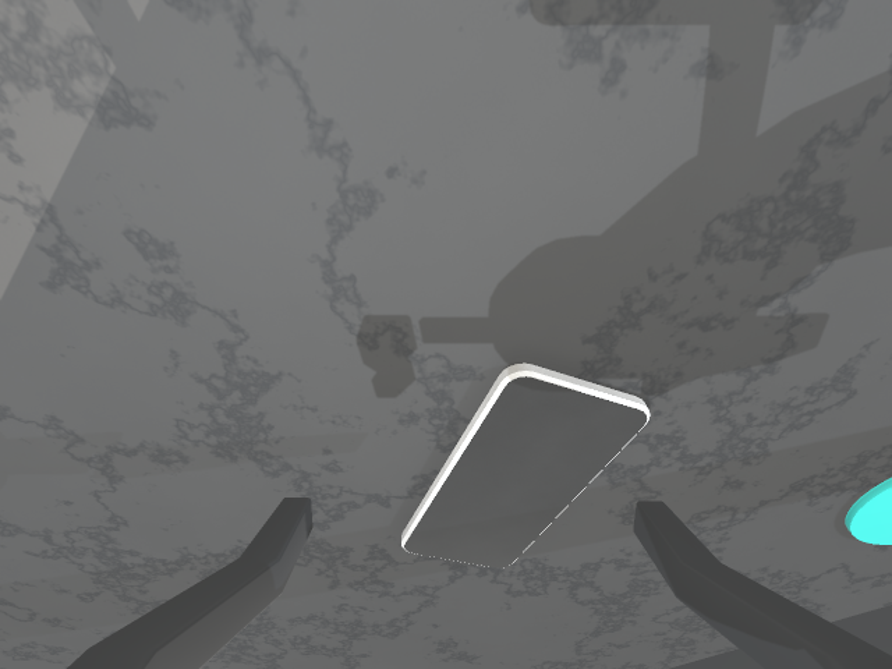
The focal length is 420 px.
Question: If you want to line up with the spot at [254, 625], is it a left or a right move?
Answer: left

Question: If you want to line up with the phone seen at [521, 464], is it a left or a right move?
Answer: right

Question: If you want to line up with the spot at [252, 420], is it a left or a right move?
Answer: left

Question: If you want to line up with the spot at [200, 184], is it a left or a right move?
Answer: left

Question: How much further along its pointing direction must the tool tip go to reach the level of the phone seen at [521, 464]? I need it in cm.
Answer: 7.1 cm

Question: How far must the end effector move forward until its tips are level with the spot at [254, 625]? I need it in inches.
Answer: 6.2 in

